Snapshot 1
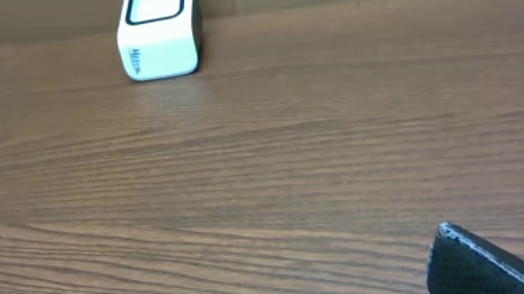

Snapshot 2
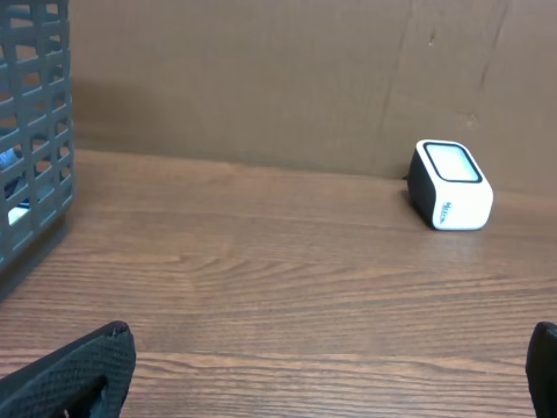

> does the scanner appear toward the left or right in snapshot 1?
Left
